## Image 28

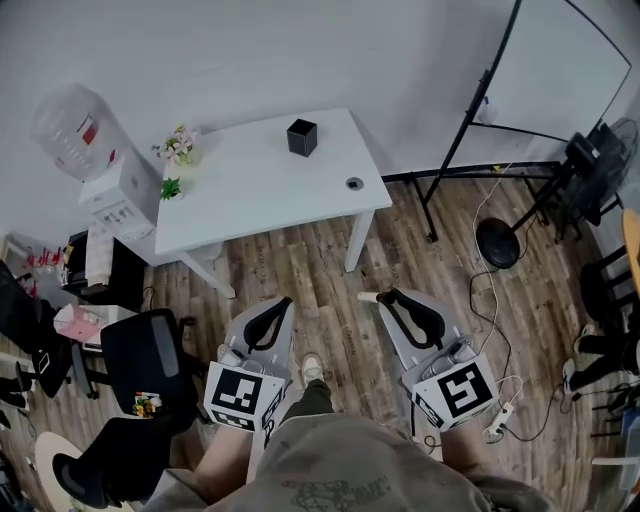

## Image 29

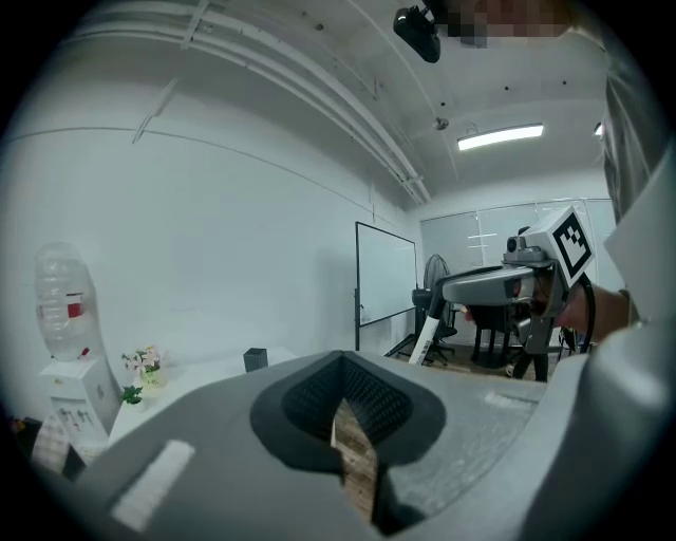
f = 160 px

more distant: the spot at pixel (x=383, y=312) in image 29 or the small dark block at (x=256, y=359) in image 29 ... spot at pixel (x=383, y=312) in image 29
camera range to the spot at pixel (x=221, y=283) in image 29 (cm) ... 82.3
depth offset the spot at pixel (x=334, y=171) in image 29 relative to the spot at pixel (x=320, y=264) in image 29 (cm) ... 21.2
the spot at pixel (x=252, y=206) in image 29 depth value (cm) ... 97.8
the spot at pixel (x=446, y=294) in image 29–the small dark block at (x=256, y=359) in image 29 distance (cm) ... 77.9
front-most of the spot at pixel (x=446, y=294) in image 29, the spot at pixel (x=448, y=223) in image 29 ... spot at pixel (x=446, y=294) in image 29
